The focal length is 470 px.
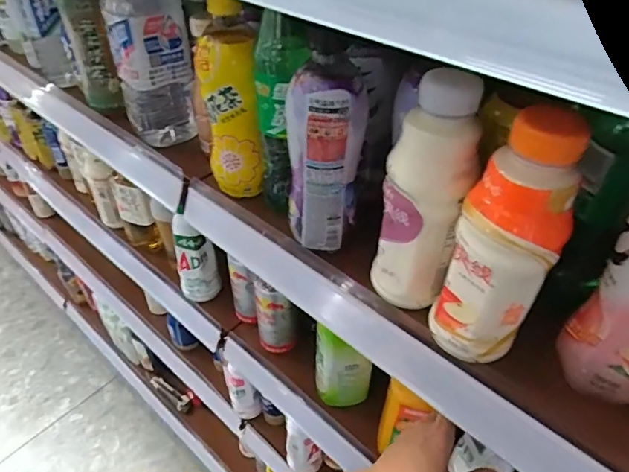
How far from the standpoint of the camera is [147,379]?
1522 mm

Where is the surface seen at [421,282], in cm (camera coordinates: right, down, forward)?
(8.8, 3.8, 38.5)

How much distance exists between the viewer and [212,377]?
1140 mm

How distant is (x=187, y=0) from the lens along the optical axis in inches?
21.65

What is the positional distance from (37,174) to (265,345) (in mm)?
933

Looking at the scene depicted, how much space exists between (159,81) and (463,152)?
0.412 m

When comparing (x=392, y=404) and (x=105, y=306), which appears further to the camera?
(x=105, y=306)

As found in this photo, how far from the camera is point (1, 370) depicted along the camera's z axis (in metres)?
1.822

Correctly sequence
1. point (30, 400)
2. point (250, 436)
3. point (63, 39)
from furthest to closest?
point (30, 400), point (250, 436), point (63, 39)

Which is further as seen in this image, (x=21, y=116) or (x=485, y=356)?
(x=21, y=116)

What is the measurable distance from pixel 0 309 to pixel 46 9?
1790 millimetres

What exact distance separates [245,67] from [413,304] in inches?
10.41

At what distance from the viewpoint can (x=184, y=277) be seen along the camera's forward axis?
784 mm

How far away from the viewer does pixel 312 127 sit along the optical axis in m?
0.361

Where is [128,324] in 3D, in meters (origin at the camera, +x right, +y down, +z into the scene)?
(-0.563, 0.270, 1.413)

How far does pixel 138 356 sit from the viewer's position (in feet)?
4.907

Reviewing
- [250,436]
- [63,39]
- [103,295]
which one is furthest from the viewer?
[103,295]

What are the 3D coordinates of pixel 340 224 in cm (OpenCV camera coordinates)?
(2.4, -1.1, 43.0)

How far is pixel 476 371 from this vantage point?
363 mm

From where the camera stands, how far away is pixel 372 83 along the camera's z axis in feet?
1.338

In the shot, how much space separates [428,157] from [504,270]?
0.297 ft

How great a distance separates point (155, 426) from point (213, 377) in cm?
60.2

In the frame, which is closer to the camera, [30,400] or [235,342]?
[235,342]
